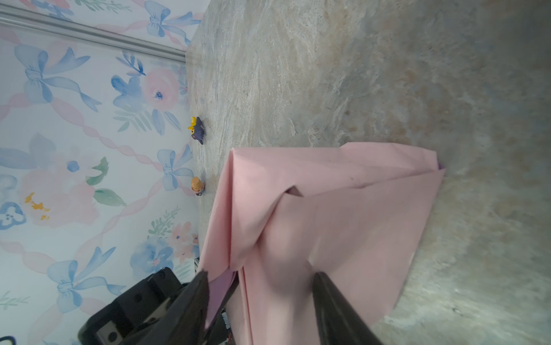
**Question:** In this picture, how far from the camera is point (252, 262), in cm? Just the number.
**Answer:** 10.5

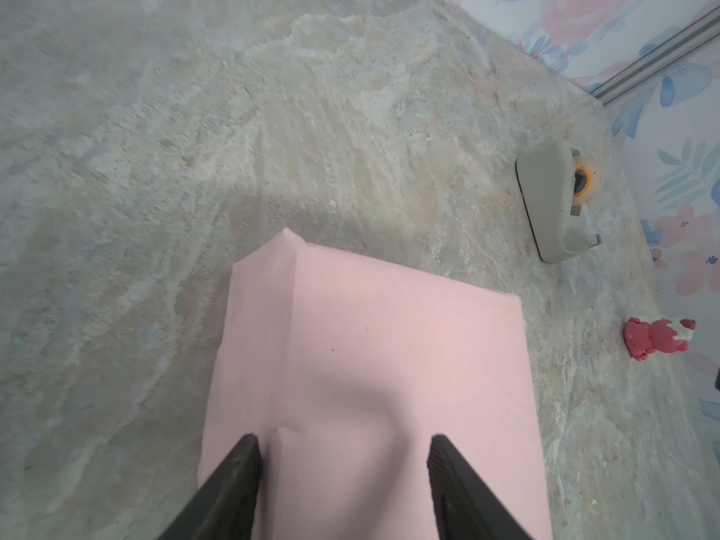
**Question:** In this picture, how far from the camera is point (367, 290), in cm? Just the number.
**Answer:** 11.4

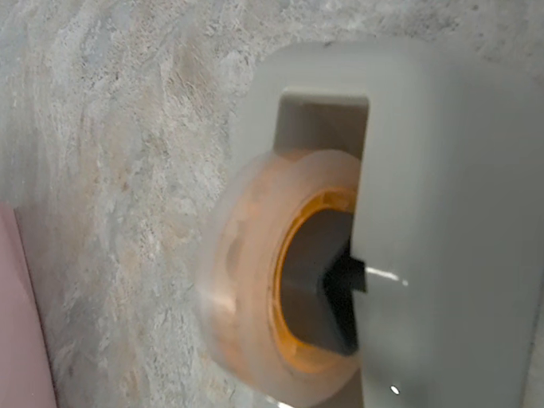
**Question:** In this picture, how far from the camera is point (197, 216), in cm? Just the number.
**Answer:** 21.7

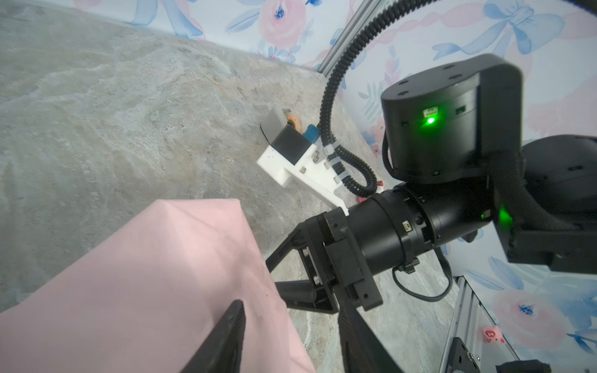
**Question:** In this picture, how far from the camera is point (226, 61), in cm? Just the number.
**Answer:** 42.6

